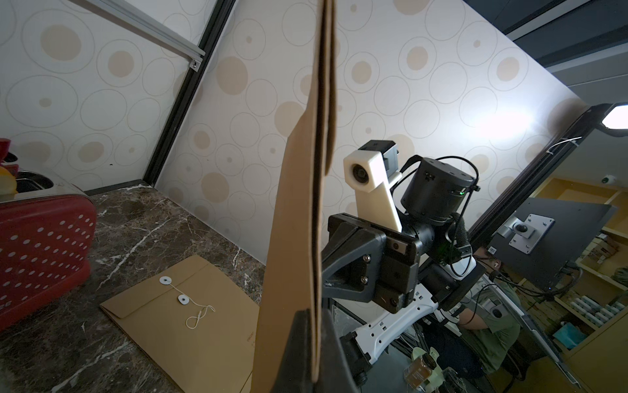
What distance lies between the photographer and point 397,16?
24.47 inches

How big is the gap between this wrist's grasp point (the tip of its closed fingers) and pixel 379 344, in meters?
0.495

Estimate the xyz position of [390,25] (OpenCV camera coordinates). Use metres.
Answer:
(0.227, -0.460, 0.628)

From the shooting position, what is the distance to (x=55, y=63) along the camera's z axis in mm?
403

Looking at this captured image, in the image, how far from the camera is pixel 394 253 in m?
0.216

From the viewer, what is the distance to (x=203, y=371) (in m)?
0.412

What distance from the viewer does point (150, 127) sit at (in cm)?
68.1

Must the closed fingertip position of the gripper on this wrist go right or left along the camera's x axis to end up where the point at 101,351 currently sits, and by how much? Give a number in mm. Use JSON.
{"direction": "left", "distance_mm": 339}

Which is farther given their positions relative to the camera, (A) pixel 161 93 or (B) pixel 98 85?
(A) pixel 161 93

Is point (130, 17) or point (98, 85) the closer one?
point (130, 17)

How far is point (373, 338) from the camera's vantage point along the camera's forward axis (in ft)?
1.617

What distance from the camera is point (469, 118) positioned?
2.153 feet

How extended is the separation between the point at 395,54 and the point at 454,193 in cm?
56.4

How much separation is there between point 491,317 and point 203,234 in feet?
3.343

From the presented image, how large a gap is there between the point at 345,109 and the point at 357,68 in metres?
0.113

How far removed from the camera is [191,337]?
0.447m

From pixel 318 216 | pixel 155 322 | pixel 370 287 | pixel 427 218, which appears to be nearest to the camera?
pixel 318 216

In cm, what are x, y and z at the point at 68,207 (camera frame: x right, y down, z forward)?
(-34.5, 1.4, 31.0)

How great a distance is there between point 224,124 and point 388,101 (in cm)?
53.7

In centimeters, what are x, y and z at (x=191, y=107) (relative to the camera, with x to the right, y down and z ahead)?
(-40.6, -28.3, 74.3)

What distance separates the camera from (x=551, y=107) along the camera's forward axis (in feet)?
2.056

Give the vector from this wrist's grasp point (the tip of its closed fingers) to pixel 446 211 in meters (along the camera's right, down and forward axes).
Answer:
(0.154, -0.034, 0.155)

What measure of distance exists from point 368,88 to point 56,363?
838mm

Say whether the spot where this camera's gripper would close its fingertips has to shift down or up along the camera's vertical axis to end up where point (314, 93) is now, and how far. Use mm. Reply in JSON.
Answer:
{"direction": "up", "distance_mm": 78}

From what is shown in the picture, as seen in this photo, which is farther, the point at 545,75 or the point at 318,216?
the point at 545,75

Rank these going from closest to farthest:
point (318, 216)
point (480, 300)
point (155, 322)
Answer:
point (318, 216), point (155, 322), point (480, 300)

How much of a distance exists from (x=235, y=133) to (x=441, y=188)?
2.199 feet
